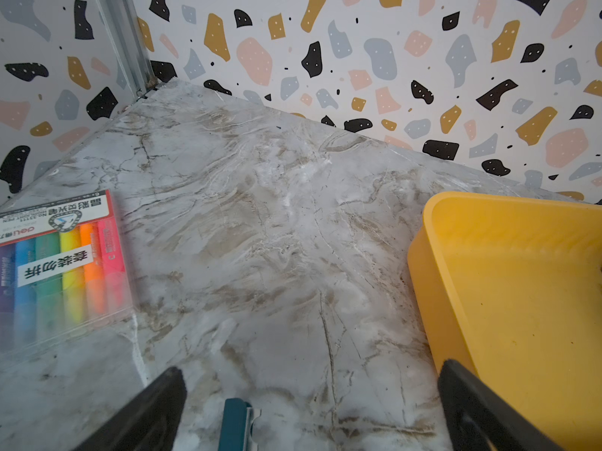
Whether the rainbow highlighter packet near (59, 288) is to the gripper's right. No
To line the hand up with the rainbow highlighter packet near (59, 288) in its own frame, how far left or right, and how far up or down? Left 19.6 centimetres, then down 3.8 centimetres.
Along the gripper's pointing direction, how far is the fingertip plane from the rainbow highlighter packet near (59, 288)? Approximately 9.9 centimetres.
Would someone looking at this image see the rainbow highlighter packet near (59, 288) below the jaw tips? No.
